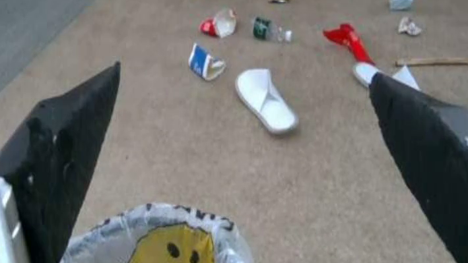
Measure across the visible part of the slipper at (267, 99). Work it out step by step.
True size ≈ 9.0 cm
Endpoints: (251, 110), (279, 93)
Size in the image = √((279 - 251)² + (110 - 93)²) = 33 px
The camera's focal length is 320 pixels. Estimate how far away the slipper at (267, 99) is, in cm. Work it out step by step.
Depth = focal length × true size / size in the image = 320 × 9.0 / 33 = 87.3 cm
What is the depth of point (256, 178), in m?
0.711
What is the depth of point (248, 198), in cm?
67.3
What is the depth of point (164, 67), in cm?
111.0
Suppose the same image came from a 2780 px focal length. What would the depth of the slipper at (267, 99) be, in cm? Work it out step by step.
Depth = focal length × true size / size in the image = 2780 × 9.0 / 33 = 758.2 cm
